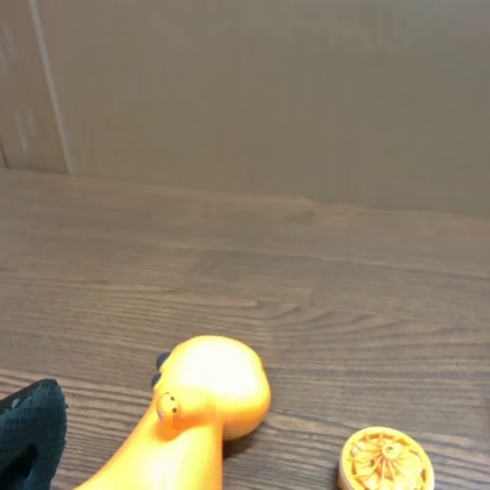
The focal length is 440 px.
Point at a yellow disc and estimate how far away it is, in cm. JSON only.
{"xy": [383, 458], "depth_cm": 24.8}
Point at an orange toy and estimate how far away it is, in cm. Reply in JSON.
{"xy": [210, 400], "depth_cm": 23.1}
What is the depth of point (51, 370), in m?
0.326
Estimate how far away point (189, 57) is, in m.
0.548
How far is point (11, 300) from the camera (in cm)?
39.7
